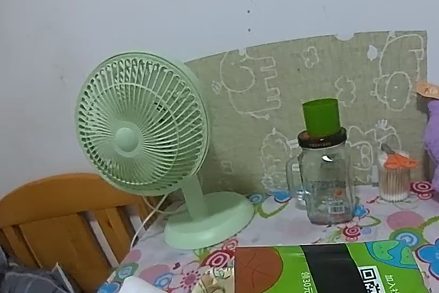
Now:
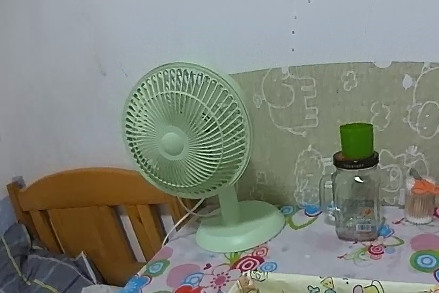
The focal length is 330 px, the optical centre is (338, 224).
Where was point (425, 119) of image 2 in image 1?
[393, 91]
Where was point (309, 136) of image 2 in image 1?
[273, 119]
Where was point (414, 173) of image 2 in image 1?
[386, 148]
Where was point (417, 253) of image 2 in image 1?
[396, 232]
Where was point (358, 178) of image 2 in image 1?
[326, 157]
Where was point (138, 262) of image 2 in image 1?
[112, 268]
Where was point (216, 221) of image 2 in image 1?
[183, 217]
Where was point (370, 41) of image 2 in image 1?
[330, 14]
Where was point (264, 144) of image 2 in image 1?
[227, 131]
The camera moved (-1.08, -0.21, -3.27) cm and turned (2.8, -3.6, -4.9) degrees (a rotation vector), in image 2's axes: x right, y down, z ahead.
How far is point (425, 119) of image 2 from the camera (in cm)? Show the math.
In image 1: (393, 91)
Lens distortion: too large to triangulate
Depth ≈ 57.2 cm
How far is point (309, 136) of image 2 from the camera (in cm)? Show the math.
In image 1: (273, 119)
Lens distortion: too large to triangulate
Depth ≈ 62.0 cm
